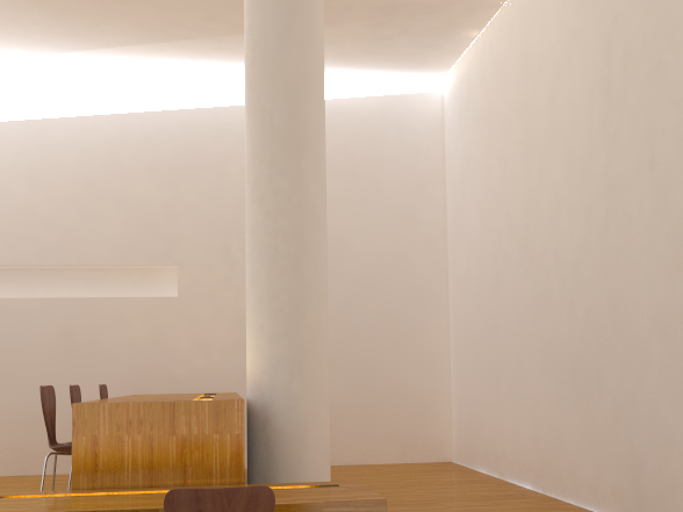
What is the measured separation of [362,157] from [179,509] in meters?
5.37

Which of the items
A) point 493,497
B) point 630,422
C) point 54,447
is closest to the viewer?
point 630,422

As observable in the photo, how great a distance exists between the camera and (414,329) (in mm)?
8527

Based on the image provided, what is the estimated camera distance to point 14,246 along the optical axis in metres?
8.25

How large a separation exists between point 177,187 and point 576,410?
13.8 ft

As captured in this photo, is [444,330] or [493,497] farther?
[444,330]

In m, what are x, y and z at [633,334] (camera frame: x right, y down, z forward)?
(1.34, 0.36, 4.68)

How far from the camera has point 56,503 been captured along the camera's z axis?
4059 millimetres

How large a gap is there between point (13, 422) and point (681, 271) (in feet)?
18.6

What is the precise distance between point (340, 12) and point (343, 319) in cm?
260

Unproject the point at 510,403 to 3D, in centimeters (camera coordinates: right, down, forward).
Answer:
(111, 97, 673)

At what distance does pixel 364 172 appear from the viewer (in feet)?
28.4

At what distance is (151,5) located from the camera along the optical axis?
275 inches

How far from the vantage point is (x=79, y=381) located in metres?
8.18

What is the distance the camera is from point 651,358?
4491mm

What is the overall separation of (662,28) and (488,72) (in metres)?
2.95

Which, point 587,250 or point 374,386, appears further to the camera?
point 374,386

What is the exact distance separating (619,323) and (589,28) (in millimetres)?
1546

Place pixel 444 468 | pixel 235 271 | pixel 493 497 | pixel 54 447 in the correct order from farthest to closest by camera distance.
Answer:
1. pixel 235 271
2. pixel 444 468
3. pixel 493 497
4. pixel 54 447

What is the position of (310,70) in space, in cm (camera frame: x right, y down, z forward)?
(-16, -97, 540)

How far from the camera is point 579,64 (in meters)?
5.42

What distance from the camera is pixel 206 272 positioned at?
8.39m

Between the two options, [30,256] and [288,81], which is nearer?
[288,81]
